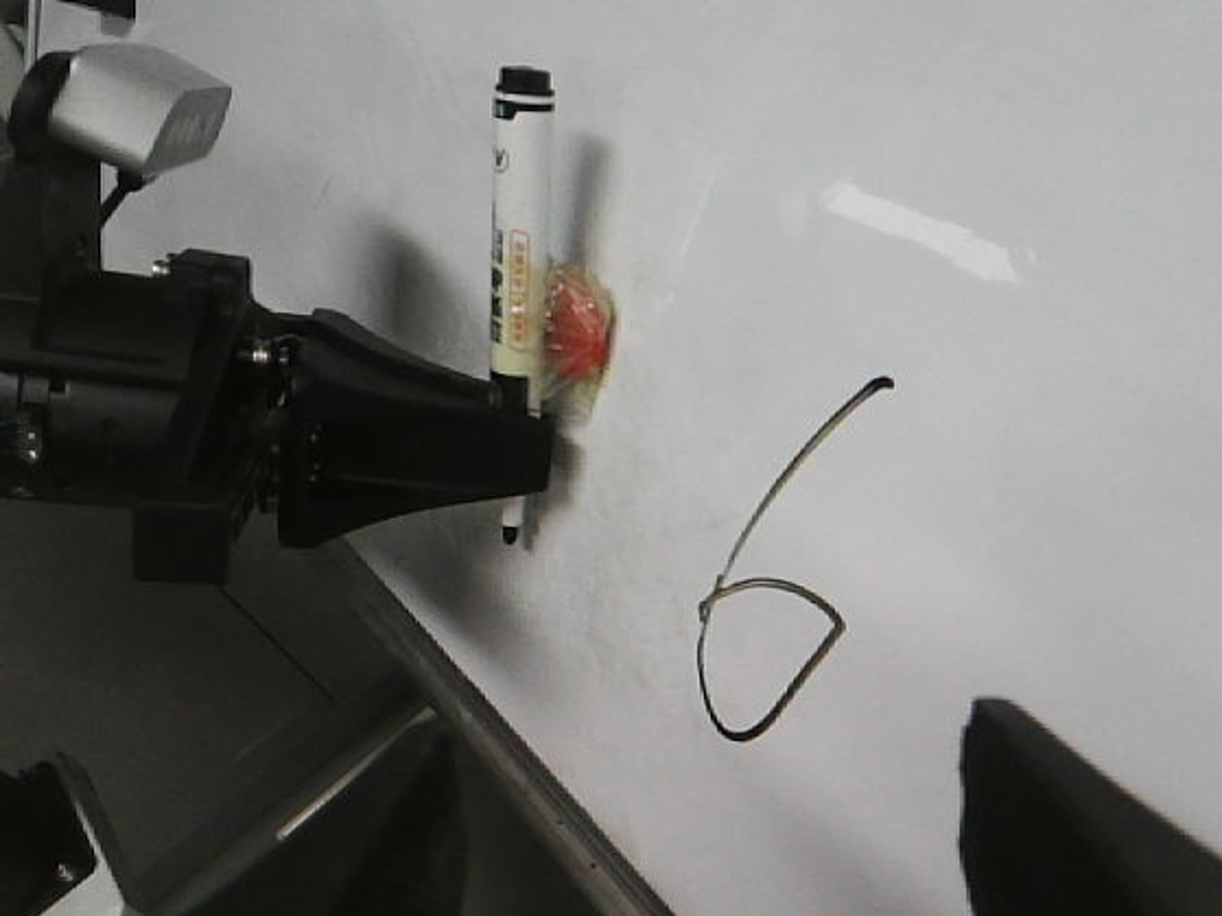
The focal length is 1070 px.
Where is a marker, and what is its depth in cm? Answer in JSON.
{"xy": [521, 92], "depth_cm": 27.4}
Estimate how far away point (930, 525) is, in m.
0.235
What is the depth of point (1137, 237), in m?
0.196
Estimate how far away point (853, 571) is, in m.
0.251
